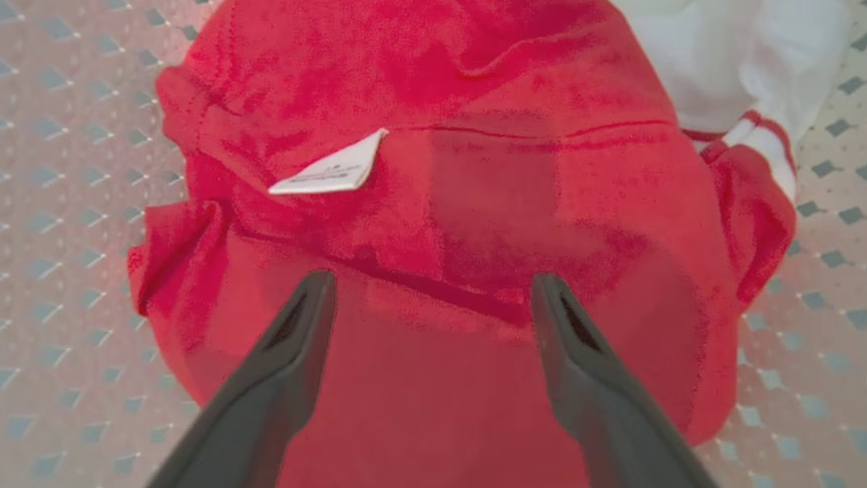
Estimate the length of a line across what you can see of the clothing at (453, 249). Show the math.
Real size ≈ 18.7 cm
Opposite edges: (185, 154), (735, 349)
Size in pixels = sqrt((735 - 185)^2 + (349 - 154)^2) = 584 px
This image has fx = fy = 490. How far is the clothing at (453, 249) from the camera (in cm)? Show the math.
Depth = focal length * real size / size in pixels = 490 * 18.7 / 584 = 15.7 cm
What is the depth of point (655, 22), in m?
0.186
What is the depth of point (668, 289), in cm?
14.6
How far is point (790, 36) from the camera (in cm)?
15.1
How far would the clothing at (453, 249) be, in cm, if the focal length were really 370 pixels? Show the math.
Depth = focal length * real size / size in pixels = 370 * 18.7 / 584 = 11.8 cm
